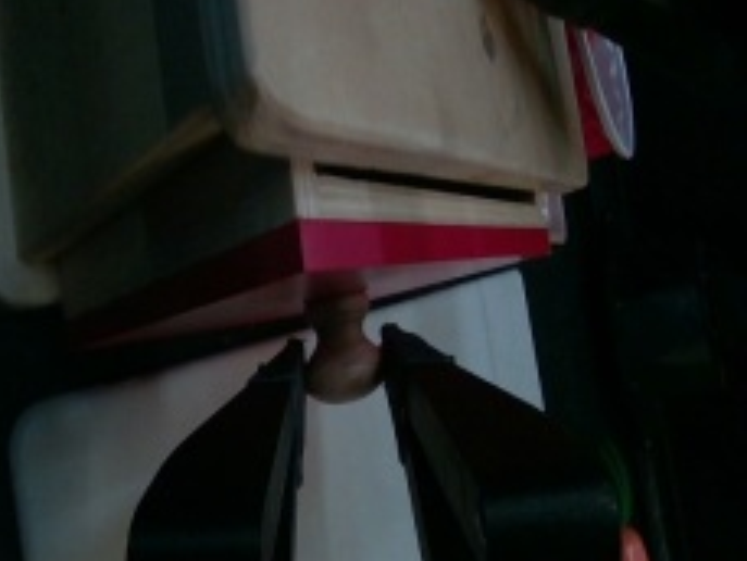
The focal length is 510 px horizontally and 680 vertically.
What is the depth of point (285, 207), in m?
0.084
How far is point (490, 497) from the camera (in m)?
0.075
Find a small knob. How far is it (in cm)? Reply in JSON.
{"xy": [344, 366], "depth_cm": 12.7}
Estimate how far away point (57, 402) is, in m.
0.117
